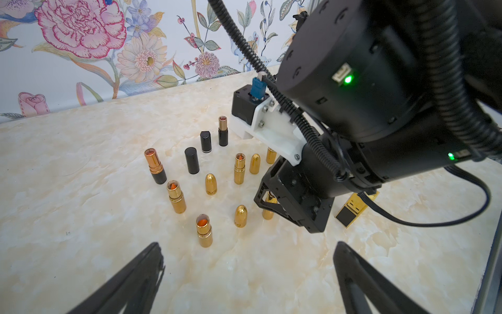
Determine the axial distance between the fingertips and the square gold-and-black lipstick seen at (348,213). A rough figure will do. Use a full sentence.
The axial distance from the jaws to the square gold-and-black lipstick seen at (348,213) is 0.14 m.
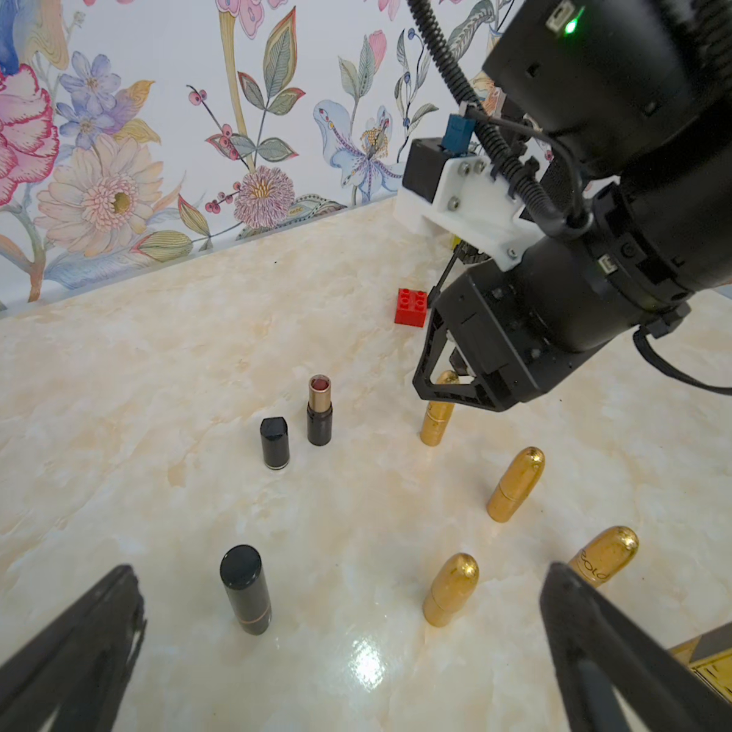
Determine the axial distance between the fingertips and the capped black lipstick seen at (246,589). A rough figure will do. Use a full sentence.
The axial distance from the jaws to the capped black lipstick seen at (246,589) is 0.06 m.
